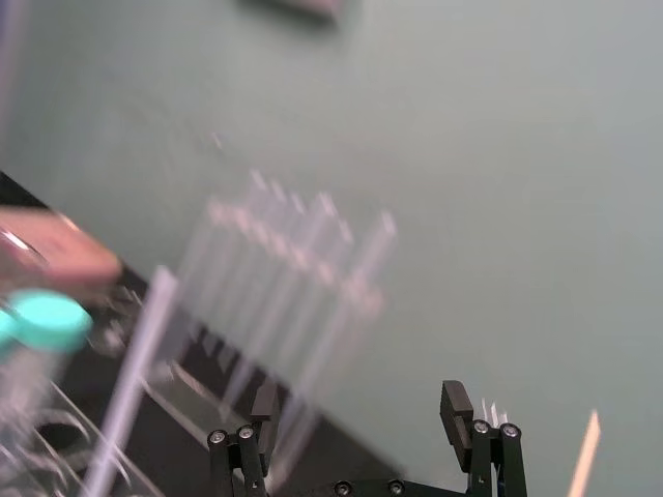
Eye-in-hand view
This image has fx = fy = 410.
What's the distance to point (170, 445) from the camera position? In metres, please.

0.32 metres.

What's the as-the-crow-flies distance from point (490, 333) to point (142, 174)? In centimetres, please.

79 centimetres.

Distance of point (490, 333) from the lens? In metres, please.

0.64 metres.

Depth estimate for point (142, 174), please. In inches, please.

36 inches.

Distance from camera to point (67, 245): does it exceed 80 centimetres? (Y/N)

N.

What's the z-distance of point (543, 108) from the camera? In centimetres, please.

61 centimetres.

